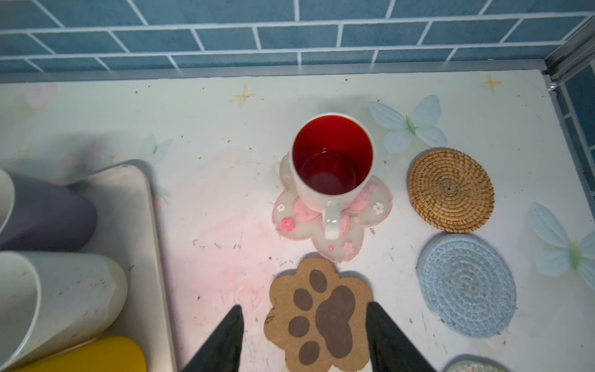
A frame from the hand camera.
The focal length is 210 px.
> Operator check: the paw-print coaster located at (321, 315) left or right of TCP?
Right.
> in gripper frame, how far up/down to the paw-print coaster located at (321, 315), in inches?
Down by 5.6 inches.
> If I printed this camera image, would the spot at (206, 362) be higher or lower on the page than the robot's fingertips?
Lower.
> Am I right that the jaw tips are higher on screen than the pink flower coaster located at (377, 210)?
No.
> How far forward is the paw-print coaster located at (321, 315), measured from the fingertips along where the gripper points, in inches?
Approx. 3.8 inches.
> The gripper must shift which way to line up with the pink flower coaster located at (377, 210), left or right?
Right.
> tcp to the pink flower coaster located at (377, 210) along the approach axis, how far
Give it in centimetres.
Approx. 17.7 centimetres.
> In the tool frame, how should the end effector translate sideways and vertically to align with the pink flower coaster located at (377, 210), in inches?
Right by 4.0 inches / down by 2.2 inches.
